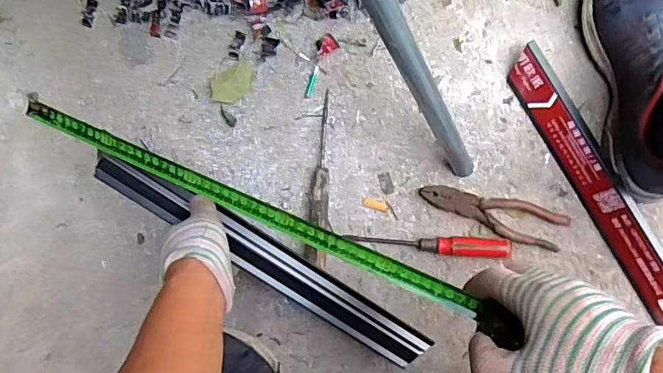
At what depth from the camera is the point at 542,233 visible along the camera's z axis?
0.59 m

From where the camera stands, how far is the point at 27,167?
0.66 m

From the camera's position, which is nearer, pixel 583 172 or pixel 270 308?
pixel 583 172

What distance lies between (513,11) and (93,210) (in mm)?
600

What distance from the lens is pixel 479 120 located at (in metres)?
0.60

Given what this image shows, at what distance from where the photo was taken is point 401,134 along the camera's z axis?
607mm

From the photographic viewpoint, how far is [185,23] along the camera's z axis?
63.6 centimetres

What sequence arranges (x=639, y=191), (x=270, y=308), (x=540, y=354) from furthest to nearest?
1. (x=270, y=308)
2. (x=639, y=191)
3. (x=540, y=354)

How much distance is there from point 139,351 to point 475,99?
462 millimetres

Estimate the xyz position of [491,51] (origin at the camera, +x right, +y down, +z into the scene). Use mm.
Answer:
(196, -165, 592)

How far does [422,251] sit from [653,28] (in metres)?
0.35

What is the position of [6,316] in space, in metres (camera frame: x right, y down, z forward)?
(-0.453, 0.181, 0.674)

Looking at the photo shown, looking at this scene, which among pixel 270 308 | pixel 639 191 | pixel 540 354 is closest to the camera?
pixel 540 354

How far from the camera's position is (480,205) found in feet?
1.93

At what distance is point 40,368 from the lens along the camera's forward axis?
0.68m

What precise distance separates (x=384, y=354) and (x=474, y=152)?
0.890 ft

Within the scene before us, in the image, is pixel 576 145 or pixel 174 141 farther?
pixel 174 141

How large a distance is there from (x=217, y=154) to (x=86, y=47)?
230 mm

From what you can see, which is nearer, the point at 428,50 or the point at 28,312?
the point at 428,50

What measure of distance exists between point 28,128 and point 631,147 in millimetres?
752

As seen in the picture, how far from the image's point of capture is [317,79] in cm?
62.0

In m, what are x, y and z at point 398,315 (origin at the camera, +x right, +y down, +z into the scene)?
(0.085, 0.164, 0.616)

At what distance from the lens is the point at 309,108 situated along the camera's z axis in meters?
0.62
